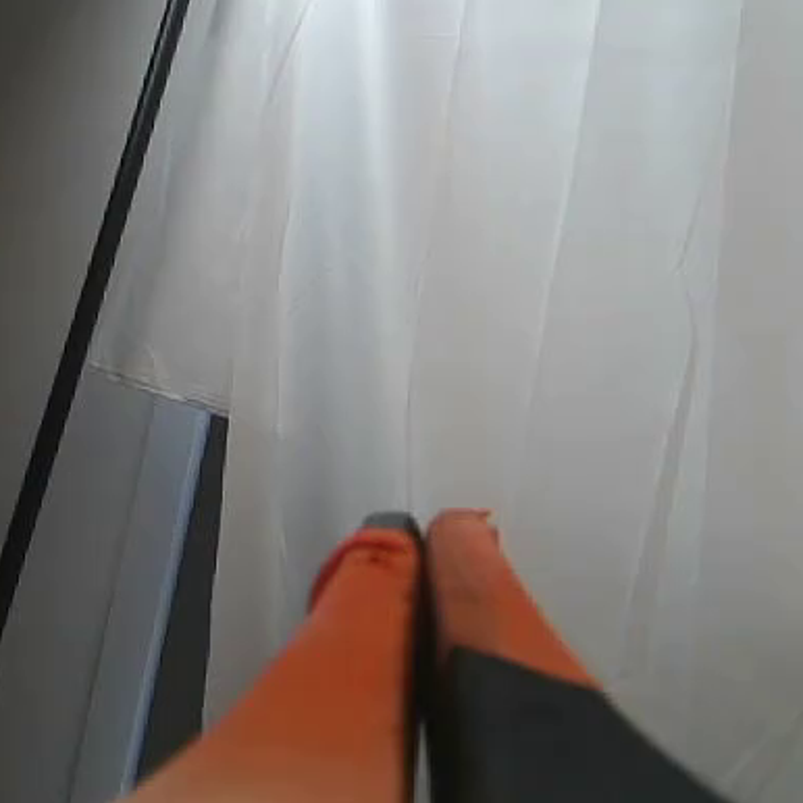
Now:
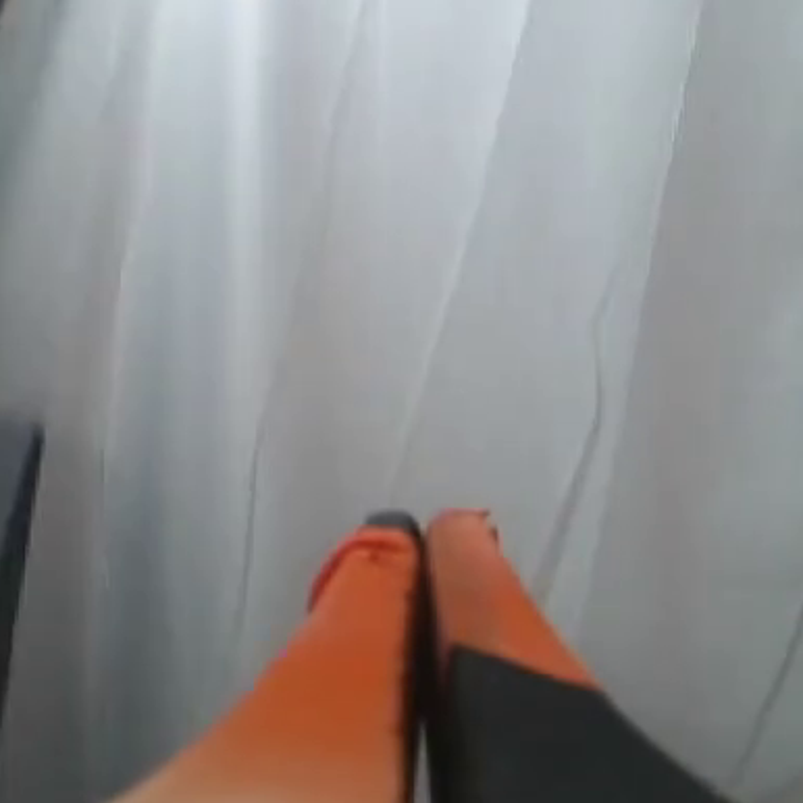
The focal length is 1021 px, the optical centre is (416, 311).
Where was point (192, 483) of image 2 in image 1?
[352, 433]
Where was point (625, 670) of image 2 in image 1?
[741, 563]
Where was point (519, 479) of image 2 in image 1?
[629, 401]
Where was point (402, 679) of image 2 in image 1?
on the gripper
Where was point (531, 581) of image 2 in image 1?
[649, 490]
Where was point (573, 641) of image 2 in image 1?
[692, 541]
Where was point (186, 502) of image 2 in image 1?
[348, 450]
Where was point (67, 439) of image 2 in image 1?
[245, 409]
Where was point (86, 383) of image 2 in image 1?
[259, 360]
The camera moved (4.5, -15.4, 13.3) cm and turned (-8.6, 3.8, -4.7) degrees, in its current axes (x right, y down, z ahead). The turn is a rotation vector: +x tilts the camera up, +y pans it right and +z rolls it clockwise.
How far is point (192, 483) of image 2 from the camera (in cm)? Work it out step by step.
Match in image 1: (352, 433)
Lens distortion: small
With the camera's turn undone = (352, 433) rotated by (8.6, -3.8, 4.7) degrees = (281, 271)
Parallax in y = 271 - 483 = -212 px
Pixels from centre = 271 - 311 = -40 px
Depth = (focal length × move down - pixels from centre × move ahead) / parallax = (1021 × (-15.4) - (-40) × 13.3) / (-212) = (-15723.4 - (-532)) / (-212) = -15191.4 / (-212) = 71.7 cm
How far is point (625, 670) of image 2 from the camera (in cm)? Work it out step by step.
Match in image 1: (741, 563)
Lens distortion: small
With the camera's turn undone = (741, 563) rotated by (8.6, -3.8, 4.7) degrees = (646, 424)
Parallax in y = 424 - 670 = -246 px
Pixels from centre = 424 - 311 = 113 px
Depth = (focal length × move down - pixels from centre × move ahead) / parallax = (1021 × (-15.4) - 113 × 13.3) / (-246) = (-15723.4 - 1502.9) / (-246) = -17226.3 / (-246) = 70.0 cm
